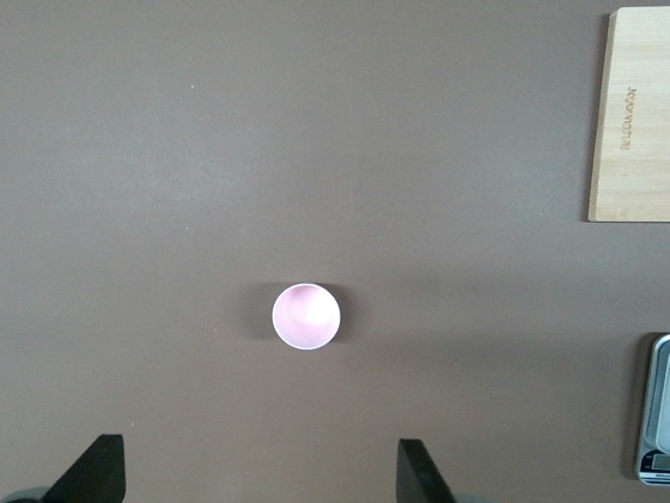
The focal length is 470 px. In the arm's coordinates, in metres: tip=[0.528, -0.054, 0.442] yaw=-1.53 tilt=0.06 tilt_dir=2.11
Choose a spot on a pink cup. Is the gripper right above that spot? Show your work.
Pink cup: pixel (306, 313)
Where the gripper would land: (300, 299)
Error right in the picture ≈ 0.007 m
Error up in the picture ≈ -0.018 m
Picture right, in the arm's axes = (cos(yaw), sin(yaw)) = (cos(-1.53), sin(-1.53)) = (0.041, -0.999)
Picture up, in the arm's axes = (-sin(yaw), cos(yaw)) = (0.999, 0.041)
Move = error right × picture right + error up × picture up = 0.007 × (0.041, -0.999) + (-0.018) × (0.999, 0.041) = (-0.018, -0.008) m
Goal = tip + move = (0.528, -0.054) + (-0.018, -0.008) = (0.510, -0.062) m
Length of the move = √((-0.018)² + (-0.008)²) = 0.01970 m
Lined up (within 0.02 m)? 0.01970 < 0.02, so yes
